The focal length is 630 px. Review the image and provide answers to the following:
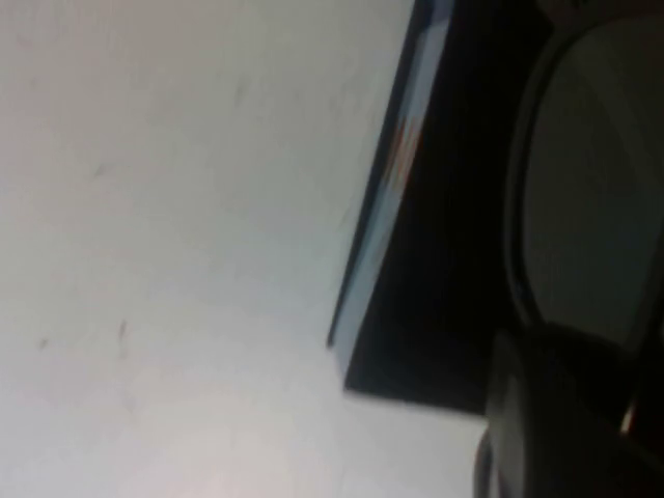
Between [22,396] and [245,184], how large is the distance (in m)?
0.11

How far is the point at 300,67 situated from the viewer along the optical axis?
0.20 metres

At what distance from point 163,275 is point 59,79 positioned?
0.228 feet

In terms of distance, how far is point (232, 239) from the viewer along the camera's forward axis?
212 mm

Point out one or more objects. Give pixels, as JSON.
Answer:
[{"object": "glasses", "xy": [591, 208]}]

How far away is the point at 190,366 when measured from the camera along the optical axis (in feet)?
0.72

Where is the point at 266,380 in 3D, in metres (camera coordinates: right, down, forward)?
(-0.023, 0.042, 0.223)

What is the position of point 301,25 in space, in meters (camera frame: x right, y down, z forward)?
(-0.009, -0.075, 0.200)

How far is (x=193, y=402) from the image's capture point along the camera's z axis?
0.22 m

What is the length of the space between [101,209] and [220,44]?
0.216ft

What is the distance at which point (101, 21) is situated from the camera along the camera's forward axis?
0.20 metres

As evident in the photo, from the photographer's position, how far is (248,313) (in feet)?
0.71

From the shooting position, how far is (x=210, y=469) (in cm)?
22.7

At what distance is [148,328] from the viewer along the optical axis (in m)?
0.22

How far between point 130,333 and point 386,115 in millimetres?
114
